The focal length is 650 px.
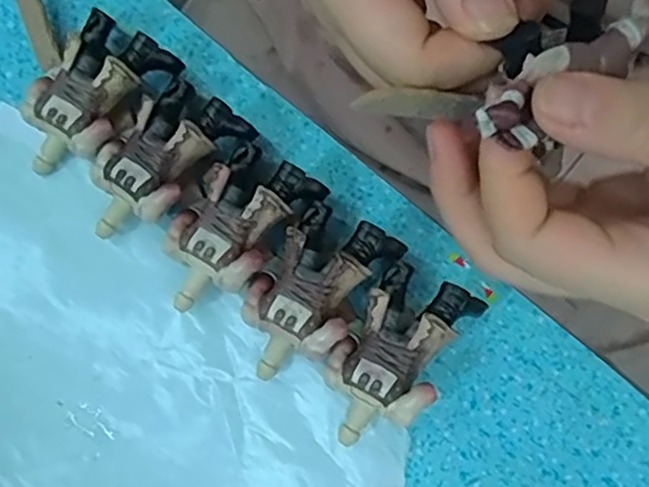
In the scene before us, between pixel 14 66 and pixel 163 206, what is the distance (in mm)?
89

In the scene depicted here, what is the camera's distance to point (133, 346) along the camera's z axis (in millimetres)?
222

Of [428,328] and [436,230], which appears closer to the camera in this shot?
[428,328]

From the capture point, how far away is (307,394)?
0.219 meters

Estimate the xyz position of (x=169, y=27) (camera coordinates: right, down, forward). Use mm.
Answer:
(-60, -83, 250)

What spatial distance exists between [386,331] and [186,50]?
13.1cm

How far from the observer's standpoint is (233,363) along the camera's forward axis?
0.222 m

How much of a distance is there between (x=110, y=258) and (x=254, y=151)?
0.063m

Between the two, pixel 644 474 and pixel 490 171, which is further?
pixel 644 474

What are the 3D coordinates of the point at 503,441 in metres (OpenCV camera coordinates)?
(0.060, 0.066, 0.219)

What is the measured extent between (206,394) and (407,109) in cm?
11.4

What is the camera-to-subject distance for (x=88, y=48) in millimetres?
227

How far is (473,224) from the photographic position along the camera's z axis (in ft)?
0.643

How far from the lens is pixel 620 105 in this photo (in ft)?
0.519

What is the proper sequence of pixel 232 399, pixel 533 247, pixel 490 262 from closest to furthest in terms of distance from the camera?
pixel 533 247 < pixel 490 262 < pixel 232 399

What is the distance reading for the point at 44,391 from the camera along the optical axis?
219 mm

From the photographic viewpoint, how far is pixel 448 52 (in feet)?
0.599

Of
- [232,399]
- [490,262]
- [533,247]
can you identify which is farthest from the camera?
[232,399]

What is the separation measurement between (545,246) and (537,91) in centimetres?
4.1

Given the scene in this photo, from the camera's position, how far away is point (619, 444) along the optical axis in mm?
219

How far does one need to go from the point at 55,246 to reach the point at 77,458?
0.072 m

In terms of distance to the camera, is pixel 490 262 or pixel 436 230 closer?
pixel 490 262

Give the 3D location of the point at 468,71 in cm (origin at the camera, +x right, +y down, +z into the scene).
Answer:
(4.1, -4.9, 18.5)
